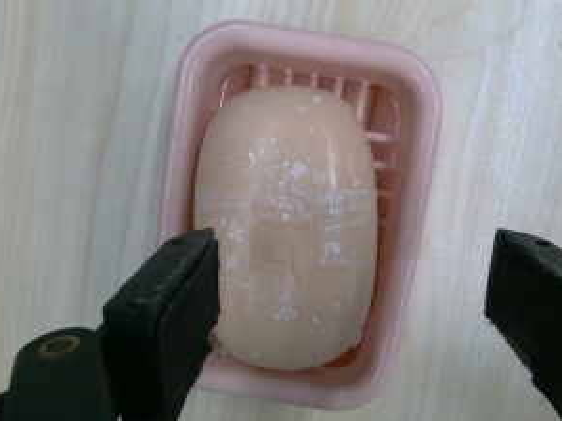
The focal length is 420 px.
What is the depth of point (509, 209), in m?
0.164
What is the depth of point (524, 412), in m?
0.175
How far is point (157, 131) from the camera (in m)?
0.161
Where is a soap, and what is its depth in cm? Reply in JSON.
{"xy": [287, 224], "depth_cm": 11.9}
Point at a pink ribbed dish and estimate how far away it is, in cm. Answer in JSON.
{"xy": [419, 123], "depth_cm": 12.7}
